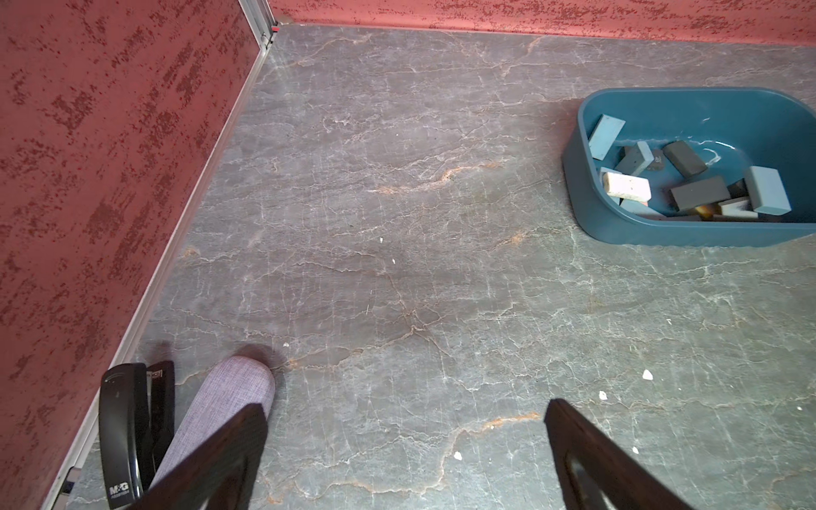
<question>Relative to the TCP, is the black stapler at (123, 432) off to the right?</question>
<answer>No</answer>
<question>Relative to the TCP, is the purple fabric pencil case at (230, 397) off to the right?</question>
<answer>No</answer>
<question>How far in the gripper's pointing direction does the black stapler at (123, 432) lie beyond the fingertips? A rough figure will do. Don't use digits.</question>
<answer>Eighty-one millimetres</answer>
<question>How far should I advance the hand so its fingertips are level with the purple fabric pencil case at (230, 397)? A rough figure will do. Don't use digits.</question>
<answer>One hundred two millimetres</answer>
